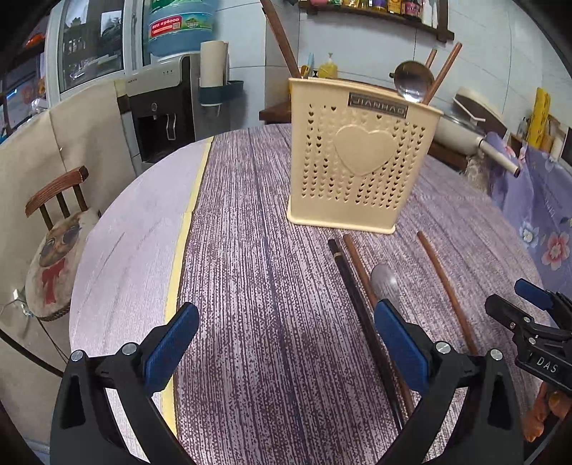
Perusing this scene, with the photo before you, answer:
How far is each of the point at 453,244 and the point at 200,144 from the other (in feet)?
1.646

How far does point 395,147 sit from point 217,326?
0.214 metres

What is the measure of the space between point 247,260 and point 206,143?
0.343 m

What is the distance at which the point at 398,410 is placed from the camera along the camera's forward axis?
108 millimetres

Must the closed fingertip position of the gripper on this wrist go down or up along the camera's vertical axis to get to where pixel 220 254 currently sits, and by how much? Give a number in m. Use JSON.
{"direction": "up", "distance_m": 0.020}

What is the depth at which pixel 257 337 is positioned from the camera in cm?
15.3

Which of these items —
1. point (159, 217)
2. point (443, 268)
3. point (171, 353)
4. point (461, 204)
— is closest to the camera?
point (171, 353)

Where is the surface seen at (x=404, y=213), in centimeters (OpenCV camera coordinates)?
(16.4, -3.7, 27.4)

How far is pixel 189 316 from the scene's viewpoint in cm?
9.8

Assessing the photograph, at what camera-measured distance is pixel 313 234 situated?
0.235 m

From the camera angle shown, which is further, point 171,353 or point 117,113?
point 117,113

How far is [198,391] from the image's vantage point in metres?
0.118

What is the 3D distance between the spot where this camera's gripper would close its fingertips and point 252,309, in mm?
53

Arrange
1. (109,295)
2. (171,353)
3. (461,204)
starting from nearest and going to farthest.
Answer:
(171,353), (109,295), (461,204)

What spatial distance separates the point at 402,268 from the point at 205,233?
215 millimetres

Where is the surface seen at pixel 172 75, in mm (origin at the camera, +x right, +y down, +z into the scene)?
(-352, -508, 463)

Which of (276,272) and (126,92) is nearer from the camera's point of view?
(276,272)

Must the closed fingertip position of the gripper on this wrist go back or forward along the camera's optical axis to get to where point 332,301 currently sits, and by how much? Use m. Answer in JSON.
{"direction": "forward", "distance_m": 0.047}

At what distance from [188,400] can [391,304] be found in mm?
145

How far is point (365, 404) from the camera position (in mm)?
115

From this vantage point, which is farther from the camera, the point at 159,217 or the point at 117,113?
the point at 117,113

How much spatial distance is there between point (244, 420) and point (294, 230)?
0.189m

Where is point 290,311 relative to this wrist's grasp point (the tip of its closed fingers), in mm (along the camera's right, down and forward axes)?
(4, 23, 40)

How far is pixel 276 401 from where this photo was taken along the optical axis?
119 mm

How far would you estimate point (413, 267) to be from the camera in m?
0.206

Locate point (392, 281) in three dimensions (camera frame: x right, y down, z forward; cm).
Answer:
(9.3, 3.6, 17.4)

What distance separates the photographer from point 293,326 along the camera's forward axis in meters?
0.161
